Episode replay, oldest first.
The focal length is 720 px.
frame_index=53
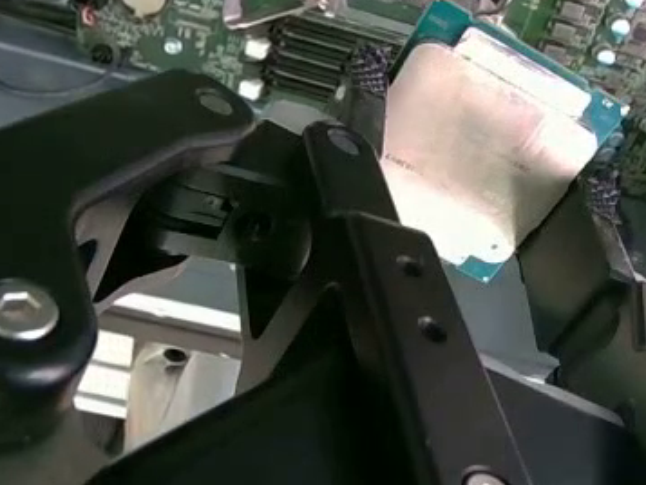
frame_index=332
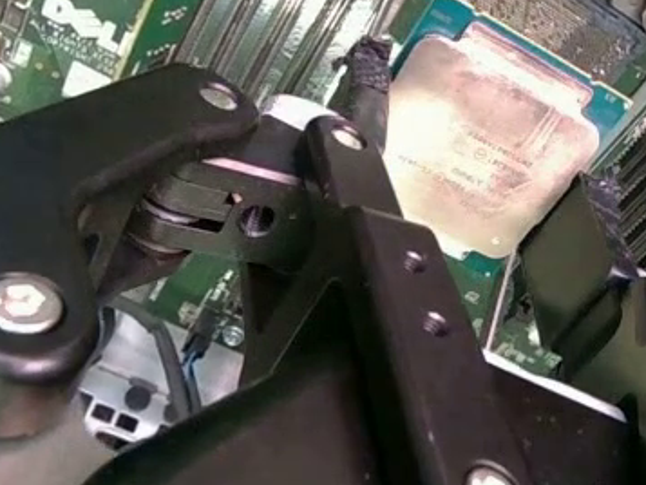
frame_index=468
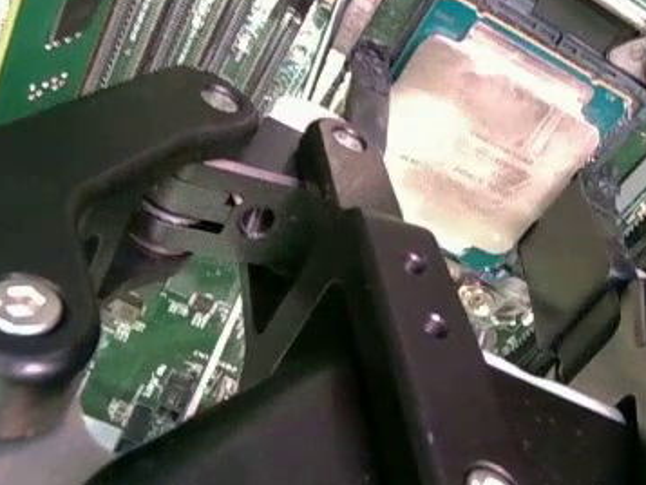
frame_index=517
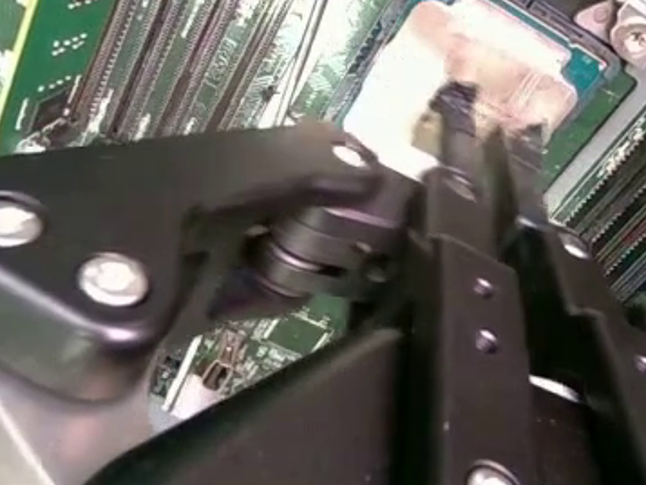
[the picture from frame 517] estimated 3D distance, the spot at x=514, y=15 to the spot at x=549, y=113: 23 mm
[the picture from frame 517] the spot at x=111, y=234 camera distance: 77 mm
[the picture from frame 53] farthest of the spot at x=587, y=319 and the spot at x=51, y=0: the spot at x=51, y=0
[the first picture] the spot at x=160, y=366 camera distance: 459 mm
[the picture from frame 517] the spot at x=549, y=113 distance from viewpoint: 155 mm
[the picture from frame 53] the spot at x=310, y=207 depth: 103 mm
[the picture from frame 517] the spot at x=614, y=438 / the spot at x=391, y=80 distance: 98 mm
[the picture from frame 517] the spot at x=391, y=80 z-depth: 157 mm
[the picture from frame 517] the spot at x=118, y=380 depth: 71 mm
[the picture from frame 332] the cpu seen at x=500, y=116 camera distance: 134 mm
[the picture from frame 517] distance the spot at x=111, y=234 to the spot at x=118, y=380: 15 mm
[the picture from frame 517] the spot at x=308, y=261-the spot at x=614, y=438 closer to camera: the spot at x=614, y=438
